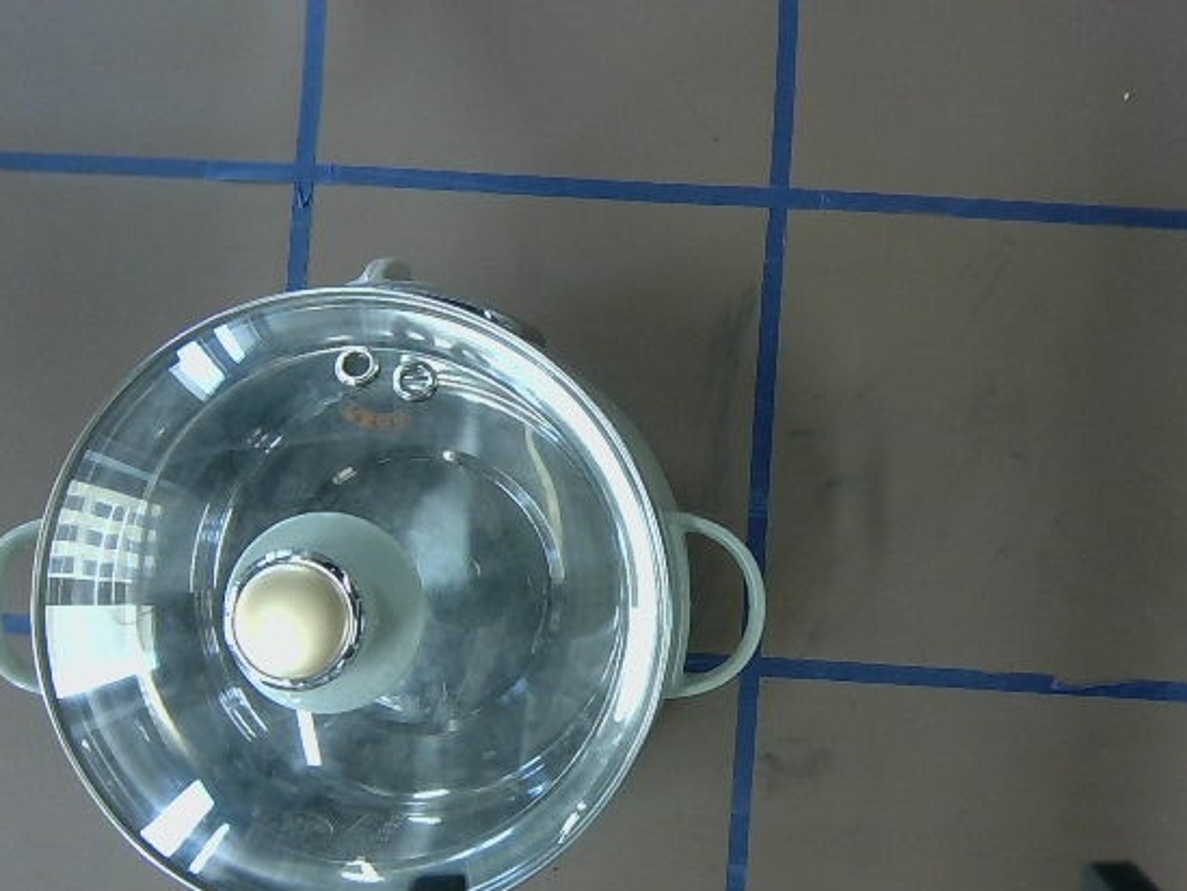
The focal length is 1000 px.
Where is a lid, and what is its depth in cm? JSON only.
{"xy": [353, 604], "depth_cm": 31.9}
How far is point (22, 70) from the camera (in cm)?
51.2
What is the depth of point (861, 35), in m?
0.51
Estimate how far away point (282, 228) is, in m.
0.51
